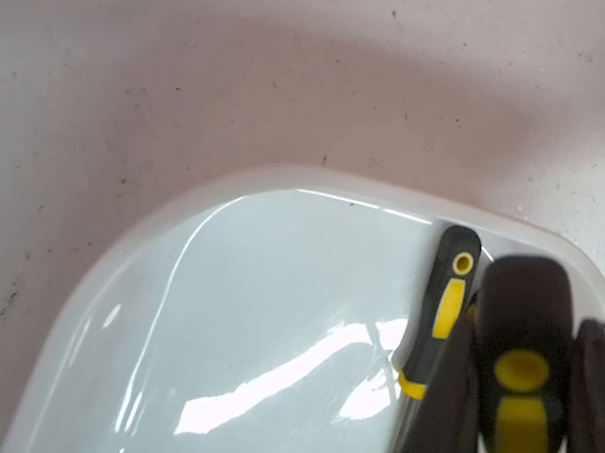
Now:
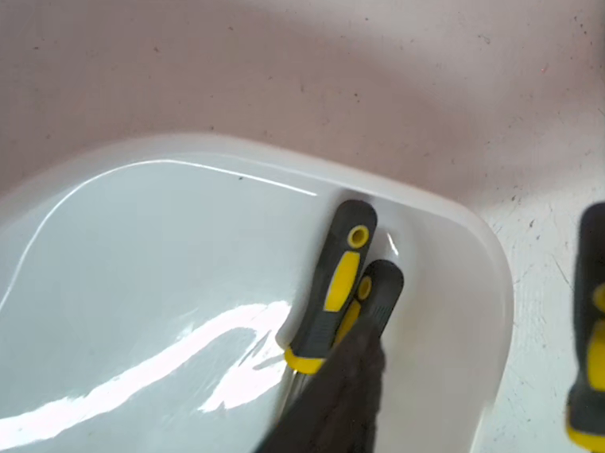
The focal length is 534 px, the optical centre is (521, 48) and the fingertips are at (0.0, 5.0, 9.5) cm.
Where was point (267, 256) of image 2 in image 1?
[378, 279]
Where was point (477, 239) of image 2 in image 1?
[577, 274]
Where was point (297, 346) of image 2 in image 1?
[409, 371]
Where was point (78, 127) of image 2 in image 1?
[212, 159]
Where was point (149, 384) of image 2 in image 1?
[276, 394]
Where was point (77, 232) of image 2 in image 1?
[215, 252]
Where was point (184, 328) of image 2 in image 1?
[305, 343]
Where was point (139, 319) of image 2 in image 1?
[267, 334]
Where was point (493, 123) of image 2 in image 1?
[599, 145]
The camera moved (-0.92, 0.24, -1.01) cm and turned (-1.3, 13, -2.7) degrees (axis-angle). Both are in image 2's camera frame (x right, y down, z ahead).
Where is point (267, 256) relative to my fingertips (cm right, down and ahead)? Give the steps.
Same point in image 1: (378, 279)
Lens distortion: small
Without the rotation = (378, 279) rotated by (1.3, -13, 2.7) degrees = (228, 275)
Disparity in x = 228 - 267 = -39 px
Pixels from centre = 228 - 521 = -293 px
Depth = (focal length * move right - pixels from centre * move ahead) / disparity = (534 * (-0.92) - (-293) * (-1.01)) / (-39) = (-491.28 - 295.93) / (-39) = -787.21 / (-39) = 20.2 cm
Right of the camera: about -9.6 cm
Down from the camera: about 7.4 cm
Offset = (right, down, depth) - fingertips = (-9.6, 7.4, 20.2) - (0.0, 5.0, 9.5) = (-9.6, 2.4, 10.7) cm
Between the fingers? no
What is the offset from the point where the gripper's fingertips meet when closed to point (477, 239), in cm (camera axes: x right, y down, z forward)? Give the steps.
Same point in image 1: (577, 274)
Lens distortion: small
Without the rotation = (577, 274) rotated by (1.3, -13, 2.7) degrees = (445, 260)
Disparity in x = 445 - 477 = -32 px
Pixels from centre = 445 - 521 = -76 px
Depth = (focal length * move right - pixels from centre * move ahead) / disparity = (534 * (-0.92) - (-76) * (-1.01)) / (-32) = (-491.28 - 76.76) / (-32) = -568.04 / (-32) = 17.8 cm
Right of the camera: about -1.5 cm
Down from the camera: about 6.0 cm
Offset = (right, down, depth) - fingertips = (-1.5, 6.0, 17.8) - (0.0, 5.0, 9.5) = (-1.5, 1.0, 8.3) cm
Between the fingers? no
